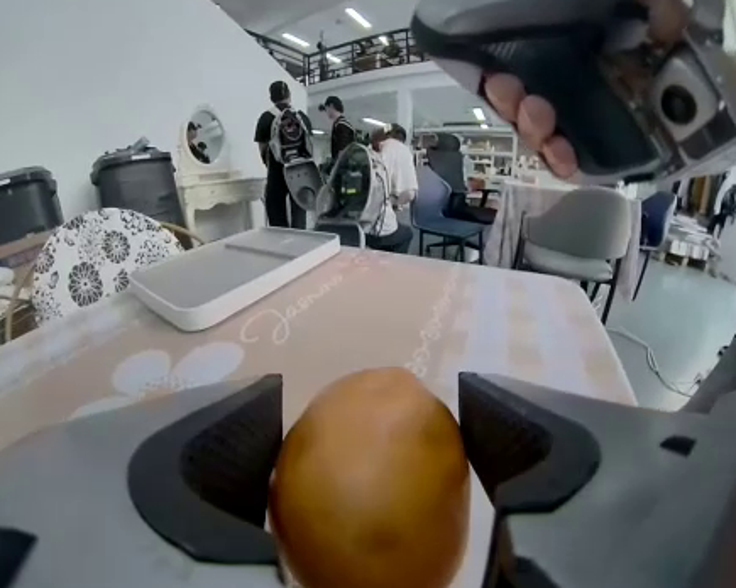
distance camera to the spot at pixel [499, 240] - 1.23 metres.
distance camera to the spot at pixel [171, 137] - 1.84 metres.
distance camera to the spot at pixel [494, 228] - 1.25 metres.
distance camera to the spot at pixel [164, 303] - 0.24 metres.
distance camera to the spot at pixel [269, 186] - 1.93 metres.
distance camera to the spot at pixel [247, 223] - 2.94 metres.
